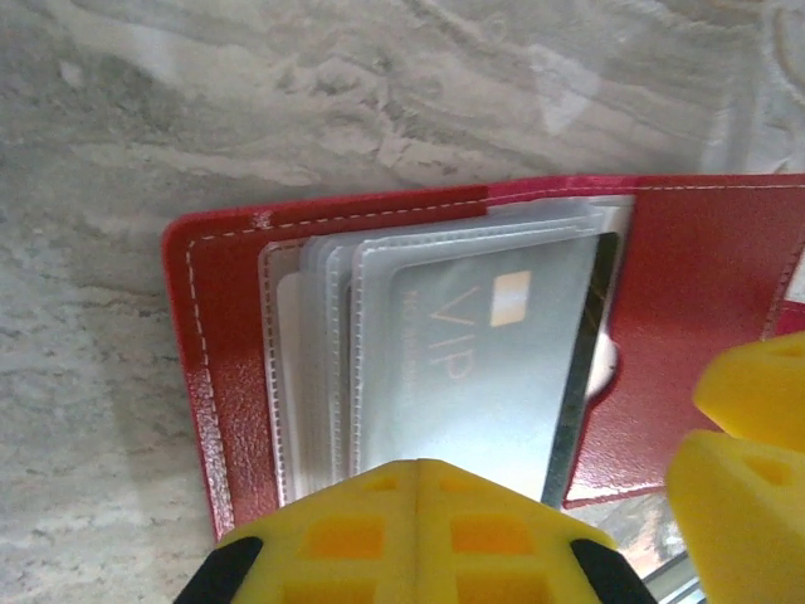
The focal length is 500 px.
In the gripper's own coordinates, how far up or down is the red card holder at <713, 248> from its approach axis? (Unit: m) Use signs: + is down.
-0.030
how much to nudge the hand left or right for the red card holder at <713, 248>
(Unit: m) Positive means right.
0.077
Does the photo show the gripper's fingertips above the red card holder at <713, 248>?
no
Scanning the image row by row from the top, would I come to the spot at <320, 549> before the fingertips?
no
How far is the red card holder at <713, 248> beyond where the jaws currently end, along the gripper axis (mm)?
53
